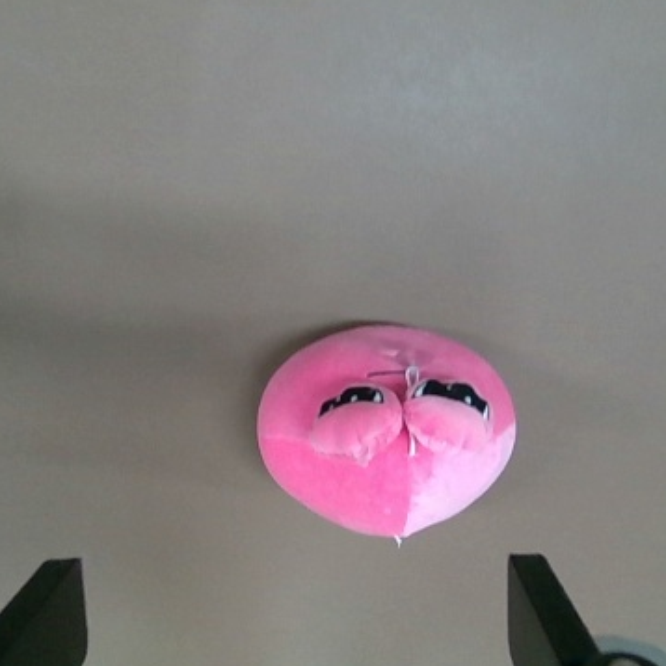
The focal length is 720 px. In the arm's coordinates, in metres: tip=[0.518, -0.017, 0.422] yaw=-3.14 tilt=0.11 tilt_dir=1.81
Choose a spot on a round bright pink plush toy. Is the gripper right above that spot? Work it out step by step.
Round bright pink plush toy: at (384, 421)
Spot straight below the gripper: (312, 267)
Offset right in the picture ≈ 0.042 m
Offset up in the picture ≈ -0.061 m
Picture right, in the arm's axes = (cos(yaw), sin(yaw)) = (cos(-3.14), sin(-3.14)) = (-1.000, -0.002)
Picture up, in the arm's axes = (-sin(yaw), cos(yaw)) = (0.002, -1.000)
Move = offset right · picture right + offset up · picture up = 0.042 · (-1.000, -0.002) + (-0.061) · (0.002, -1.000) = (-0.042, 0.061) m
New position = tip + move = (0.518, -0.017) + (-0.042, 0.061) = (0.476, 0.044) m
Distance to move = √((-0.042)² + 0.061²) = 0.074 m
Lined up (within 0.02 m)? 0.074 ≥ 0.02, so no
